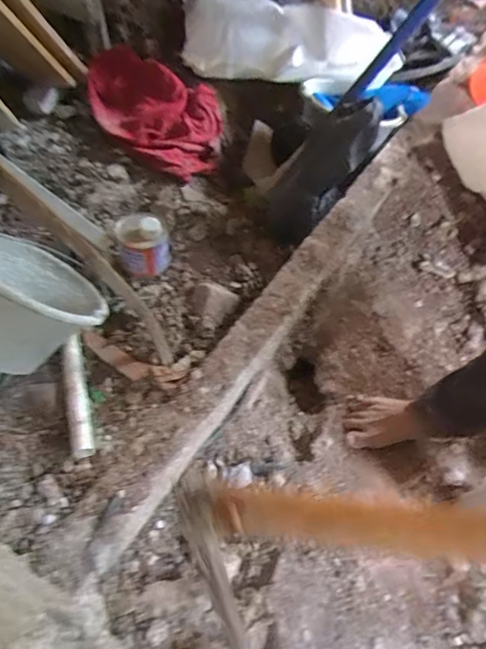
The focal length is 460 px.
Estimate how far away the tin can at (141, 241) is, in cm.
95.4
